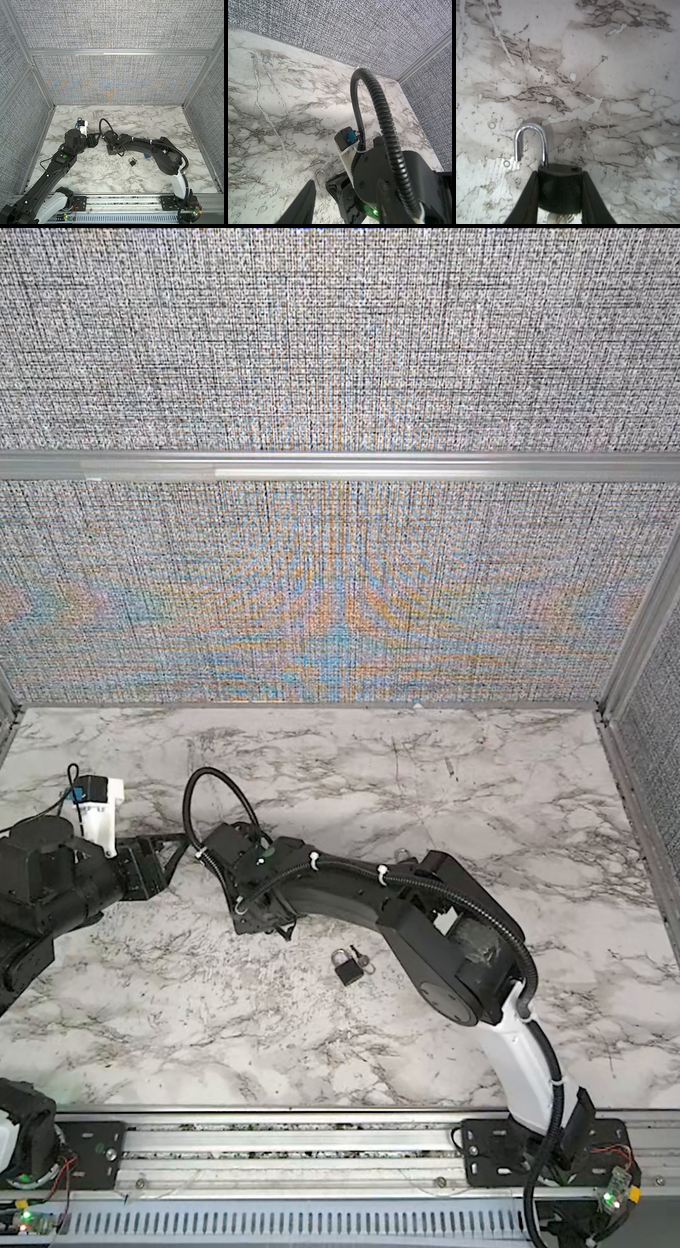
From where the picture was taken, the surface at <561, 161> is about one hundred millimetres away.
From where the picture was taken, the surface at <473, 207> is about one hundred two millimetres away.
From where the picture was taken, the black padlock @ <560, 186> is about eighty-three millimetres away.
